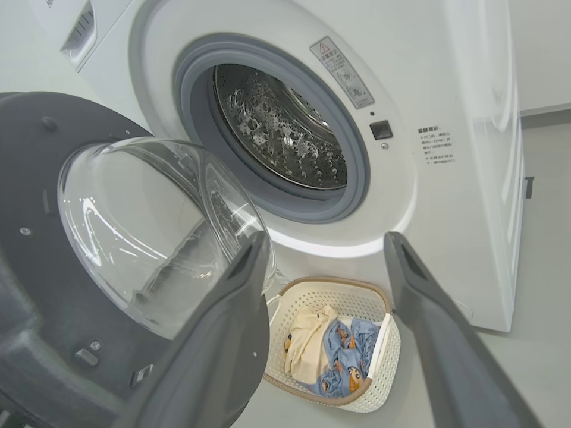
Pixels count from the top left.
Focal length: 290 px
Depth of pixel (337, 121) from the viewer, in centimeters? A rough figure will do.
34 centimeters or so.
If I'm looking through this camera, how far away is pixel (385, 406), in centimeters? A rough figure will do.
About 50 centimeters.
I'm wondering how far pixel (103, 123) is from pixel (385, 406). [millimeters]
626 millimeters or so.
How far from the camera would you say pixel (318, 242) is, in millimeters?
570 millimeters.
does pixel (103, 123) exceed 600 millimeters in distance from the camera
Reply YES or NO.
NO.
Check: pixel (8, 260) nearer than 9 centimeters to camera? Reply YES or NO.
NO.
